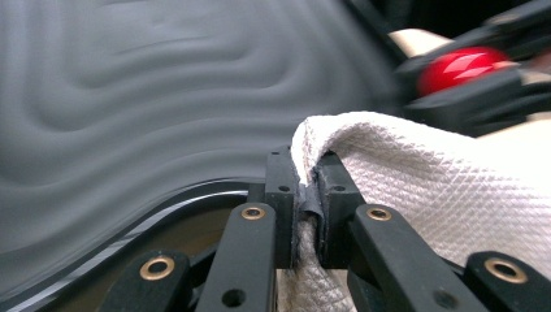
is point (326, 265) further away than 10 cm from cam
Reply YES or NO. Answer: NO
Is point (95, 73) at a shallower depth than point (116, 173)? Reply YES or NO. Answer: NO
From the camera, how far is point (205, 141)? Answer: approx. 14.4 cm
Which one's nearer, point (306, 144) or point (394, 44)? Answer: point (306, 144)
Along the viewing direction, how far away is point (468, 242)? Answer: approx. 8.7 cm
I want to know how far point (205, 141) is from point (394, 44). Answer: approx. 13.0 cm
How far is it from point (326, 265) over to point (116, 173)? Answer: approx. 10.7 cm
